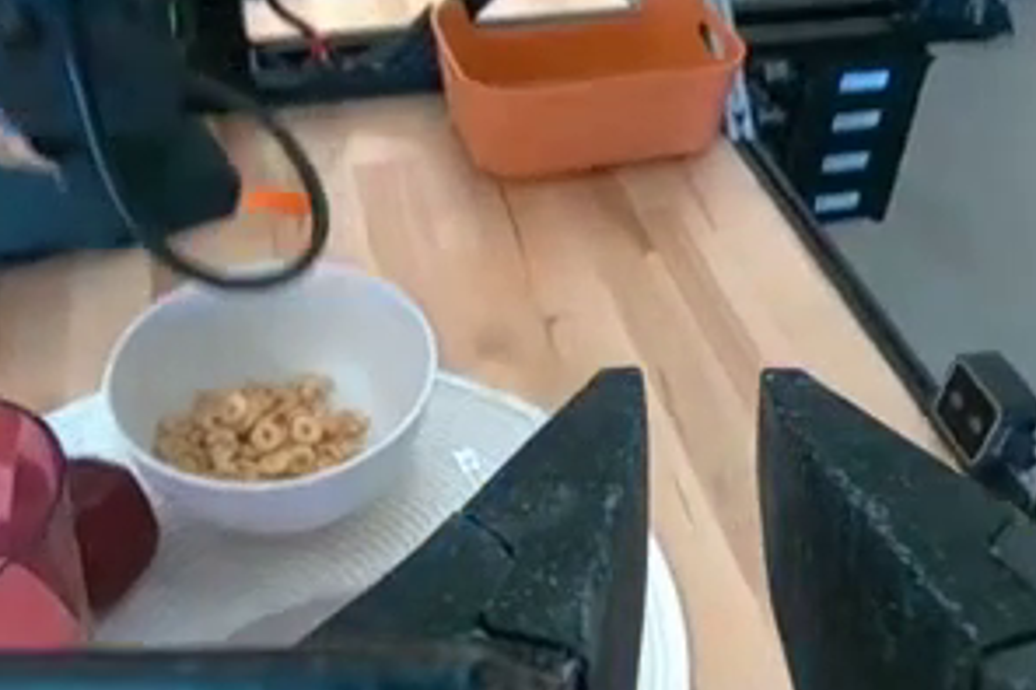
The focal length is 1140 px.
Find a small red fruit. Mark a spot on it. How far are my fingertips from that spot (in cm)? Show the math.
Where the fingertips would meet: pixel (705, 416), depth ≈ 11.0 cm
Small red fruit: pixel (110, 523), depth ≈ 48.2 cm
Forward = object depth - fingertip depth = 48.2 - 11.0 = 37.2 cm
Right of the fingertips ≈ -21.9 cm
Down from the fingertips ≈ 11.1 cm
Total distance = √(forward² + right² + down²) = √(37.2² + (-21.9)² + 11.1²) = 44.6 cm
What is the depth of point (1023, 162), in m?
2.501
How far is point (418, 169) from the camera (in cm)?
77.9
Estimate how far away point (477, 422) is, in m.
0.601
